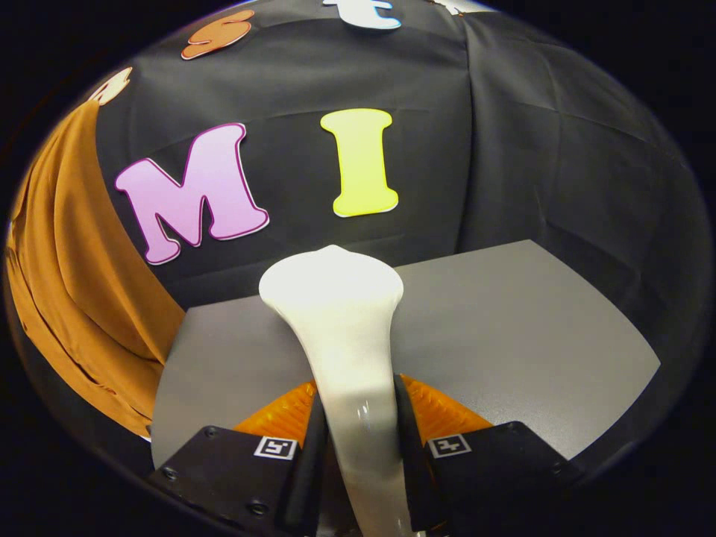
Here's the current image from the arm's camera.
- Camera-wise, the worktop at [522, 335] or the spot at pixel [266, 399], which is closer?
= spot at pixel [266, 399]
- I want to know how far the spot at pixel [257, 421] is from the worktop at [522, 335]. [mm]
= 249
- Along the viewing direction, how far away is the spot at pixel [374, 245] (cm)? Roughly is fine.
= 74
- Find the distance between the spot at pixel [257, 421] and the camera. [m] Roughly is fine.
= 0.08
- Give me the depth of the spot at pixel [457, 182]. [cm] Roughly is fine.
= 70
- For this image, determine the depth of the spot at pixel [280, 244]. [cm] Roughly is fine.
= 64
